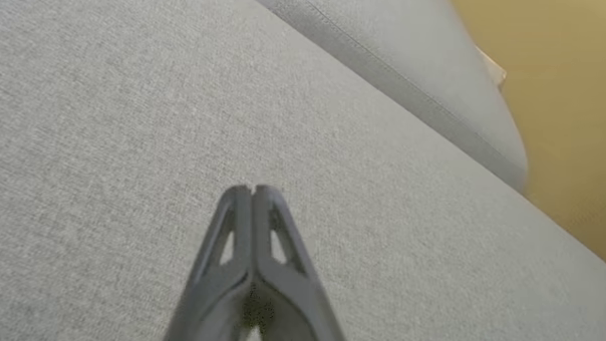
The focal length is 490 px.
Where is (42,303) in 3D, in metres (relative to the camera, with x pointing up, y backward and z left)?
(-0.042, -0.147, 0.082)

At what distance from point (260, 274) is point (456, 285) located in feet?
0.860

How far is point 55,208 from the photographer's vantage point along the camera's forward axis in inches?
6.55

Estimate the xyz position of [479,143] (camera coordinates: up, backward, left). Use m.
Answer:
(0.041, -0.780, -0.267)

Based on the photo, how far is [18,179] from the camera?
16.3 cm

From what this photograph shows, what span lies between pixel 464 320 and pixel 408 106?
470 millimetres

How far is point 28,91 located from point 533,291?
0.368 meters

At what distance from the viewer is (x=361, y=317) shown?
0.241 meters

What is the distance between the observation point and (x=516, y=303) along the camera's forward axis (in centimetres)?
35.6

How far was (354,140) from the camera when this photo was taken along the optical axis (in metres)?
0.346

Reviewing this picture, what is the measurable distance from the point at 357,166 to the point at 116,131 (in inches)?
6.51

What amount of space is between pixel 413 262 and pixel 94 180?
0.191 metres

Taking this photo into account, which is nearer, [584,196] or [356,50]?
[356,50]

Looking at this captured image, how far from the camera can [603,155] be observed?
0.829 metres

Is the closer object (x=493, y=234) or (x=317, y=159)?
(x=317, y=159)

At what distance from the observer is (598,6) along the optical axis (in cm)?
101.1

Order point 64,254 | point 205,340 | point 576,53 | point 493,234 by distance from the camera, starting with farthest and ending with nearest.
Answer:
point 576,53, point 493,234, point 64,254, point 205,340

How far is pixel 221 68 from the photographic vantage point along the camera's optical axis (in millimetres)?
289

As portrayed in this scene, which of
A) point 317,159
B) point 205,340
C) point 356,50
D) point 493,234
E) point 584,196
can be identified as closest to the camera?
point 205,340

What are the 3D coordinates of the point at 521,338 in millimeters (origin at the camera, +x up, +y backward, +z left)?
(-108, -330, -139)

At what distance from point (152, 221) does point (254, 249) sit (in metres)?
0.119

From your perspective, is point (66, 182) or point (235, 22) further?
point (235, 22)

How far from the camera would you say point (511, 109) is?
1037mm
